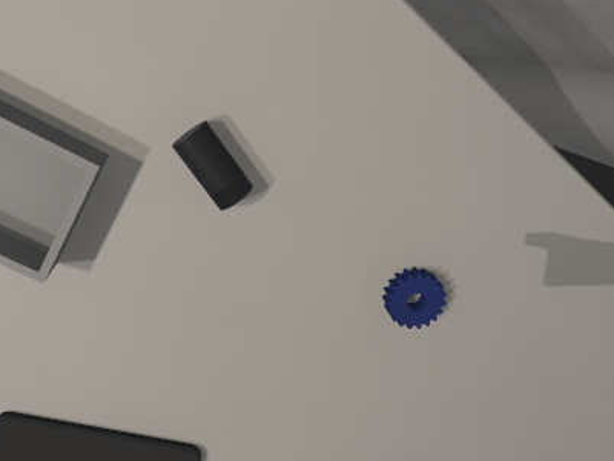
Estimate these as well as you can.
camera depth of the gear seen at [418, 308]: 45 centimetres
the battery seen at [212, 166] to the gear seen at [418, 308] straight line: 17 centimetres
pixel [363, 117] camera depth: 41 centimetres
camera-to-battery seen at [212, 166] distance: 38 centimetres
